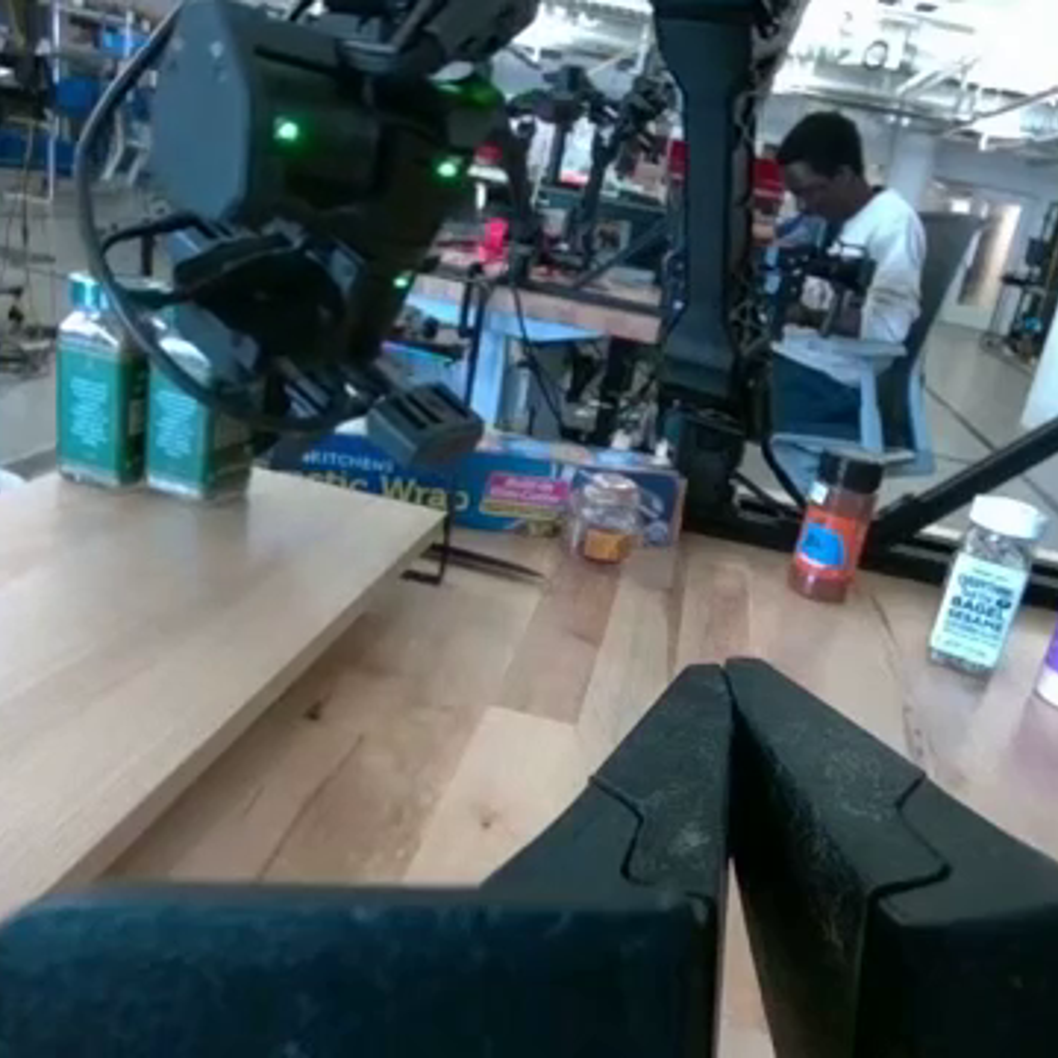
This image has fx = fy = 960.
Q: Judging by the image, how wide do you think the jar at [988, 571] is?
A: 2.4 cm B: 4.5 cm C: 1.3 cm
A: B
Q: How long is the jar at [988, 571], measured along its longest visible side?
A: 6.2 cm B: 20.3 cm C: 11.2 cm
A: C
